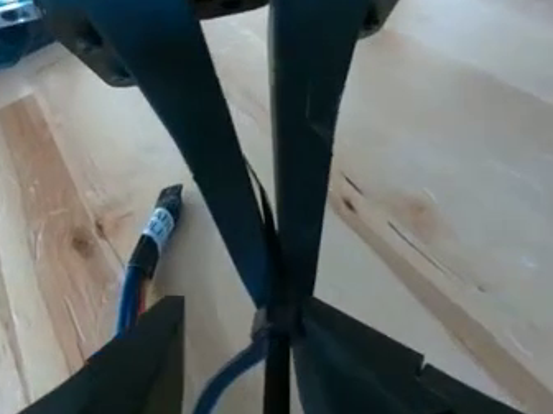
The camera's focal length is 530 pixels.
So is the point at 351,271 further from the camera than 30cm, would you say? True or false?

false

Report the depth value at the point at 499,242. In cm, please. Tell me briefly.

18.0cm.

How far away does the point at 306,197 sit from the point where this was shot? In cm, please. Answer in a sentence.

I'd estimate 11.0cm.

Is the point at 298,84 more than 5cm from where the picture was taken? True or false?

true

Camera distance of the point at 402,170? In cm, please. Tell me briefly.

Depth: 21.3cm.

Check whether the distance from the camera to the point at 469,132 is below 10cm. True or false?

false

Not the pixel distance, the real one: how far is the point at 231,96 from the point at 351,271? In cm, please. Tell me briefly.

About 13.1cm, straight-line.

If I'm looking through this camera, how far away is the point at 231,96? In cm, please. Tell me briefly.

Estimated at 27.5cm.

